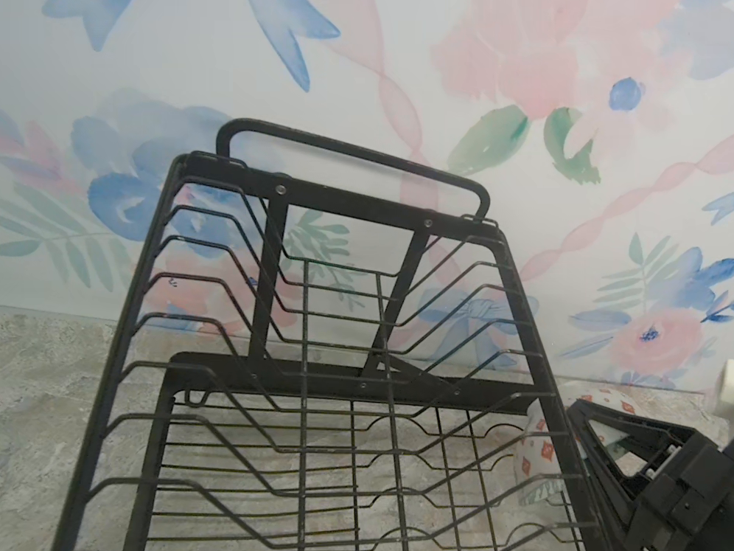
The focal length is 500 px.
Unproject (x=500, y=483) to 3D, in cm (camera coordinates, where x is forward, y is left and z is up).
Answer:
(46.7, -13.3, -19.7)

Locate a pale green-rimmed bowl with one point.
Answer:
(539, 449)

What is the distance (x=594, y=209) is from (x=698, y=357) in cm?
34.1

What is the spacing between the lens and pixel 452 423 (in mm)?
503

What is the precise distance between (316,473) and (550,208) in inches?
12.78

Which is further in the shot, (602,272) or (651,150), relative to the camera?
(602,272)

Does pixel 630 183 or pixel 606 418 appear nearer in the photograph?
pixel 606 418

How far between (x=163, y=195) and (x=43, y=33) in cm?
17.5

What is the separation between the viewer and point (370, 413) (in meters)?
0.472

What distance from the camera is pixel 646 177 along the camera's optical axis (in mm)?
450

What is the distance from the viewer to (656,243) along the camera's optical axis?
50.1cm

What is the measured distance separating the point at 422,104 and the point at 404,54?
3.8 cm

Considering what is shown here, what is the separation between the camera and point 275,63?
1.301 ft

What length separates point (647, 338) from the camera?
0.599 metres

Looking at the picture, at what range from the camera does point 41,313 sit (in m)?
0.519

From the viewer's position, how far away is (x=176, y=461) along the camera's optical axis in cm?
44.3

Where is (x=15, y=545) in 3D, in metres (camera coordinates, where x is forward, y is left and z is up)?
(0.385, 0.233, -0.175)

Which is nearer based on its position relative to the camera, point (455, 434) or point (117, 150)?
point (117, 150)
